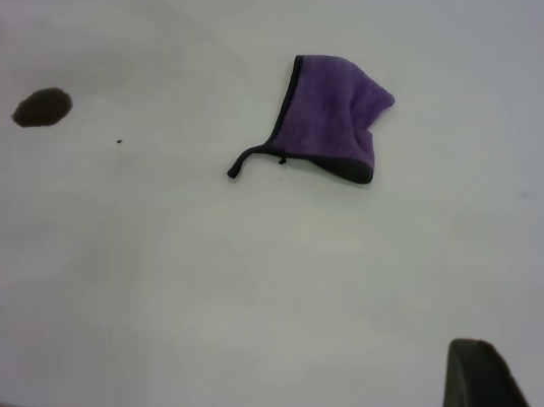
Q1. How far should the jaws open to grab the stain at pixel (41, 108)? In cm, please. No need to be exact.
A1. 5 cm

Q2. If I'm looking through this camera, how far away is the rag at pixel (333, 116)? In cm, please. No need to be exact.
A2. 57 cm

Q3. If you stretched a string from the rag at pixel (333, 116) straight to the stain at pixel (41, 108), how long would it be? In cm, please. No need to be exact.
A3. 27 cm

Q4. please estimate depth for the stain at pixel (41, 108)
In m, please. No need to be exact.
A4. 0.58 m

